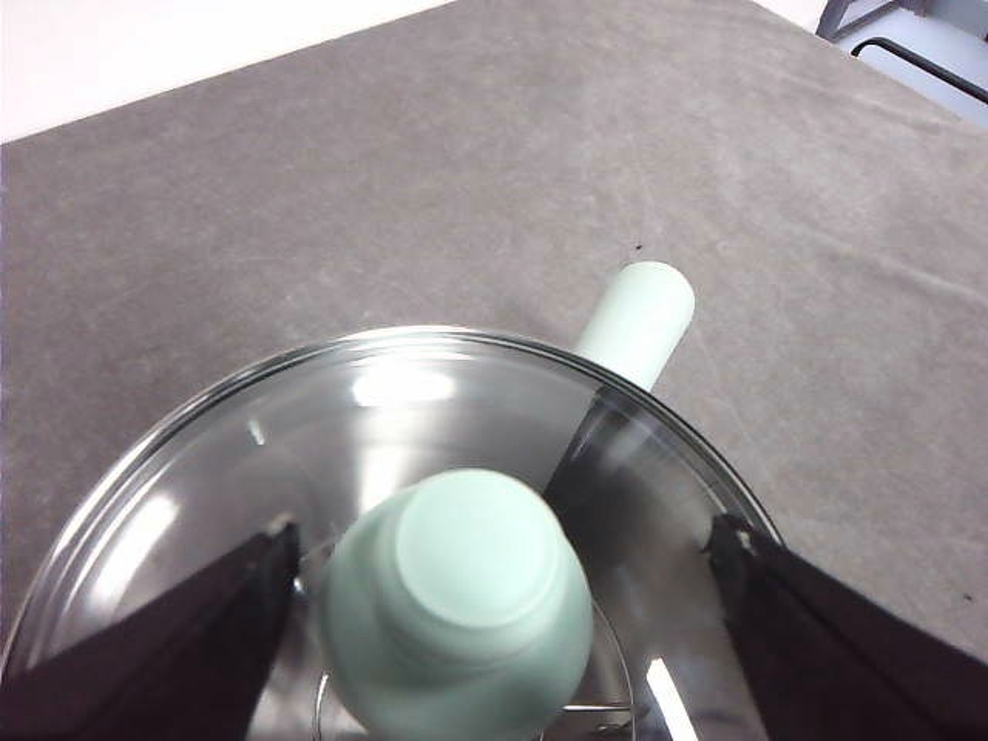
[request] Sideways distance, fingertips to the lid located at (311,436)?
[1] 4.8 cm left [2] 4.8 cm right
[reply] 1
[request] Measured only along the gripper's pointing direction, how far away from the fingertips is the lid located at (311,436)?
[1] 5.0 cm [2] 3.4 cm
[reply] 1
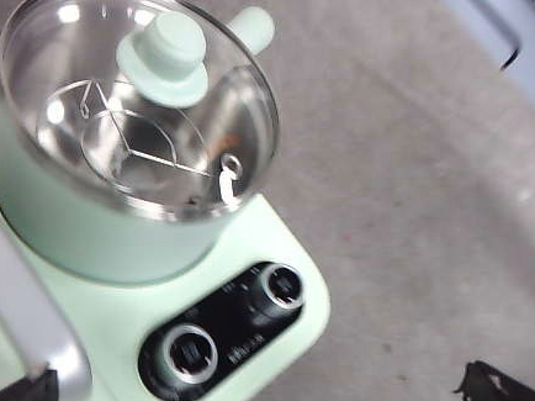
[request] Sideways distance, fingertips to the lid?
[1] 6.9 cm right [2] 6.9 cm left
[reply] 2
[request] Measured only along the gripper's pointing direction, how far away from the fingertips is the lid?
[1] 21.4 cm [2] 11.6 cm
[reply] 1
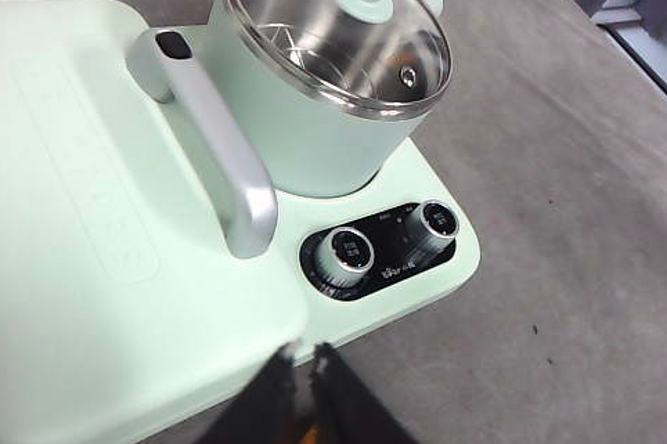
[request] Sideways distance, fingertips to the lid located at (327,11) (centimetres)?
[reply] 1.3 cm right
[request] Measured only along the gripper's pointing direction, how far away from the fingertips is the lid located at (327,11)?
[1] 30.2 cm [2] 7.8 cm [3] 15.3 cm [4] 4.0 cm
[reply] 1
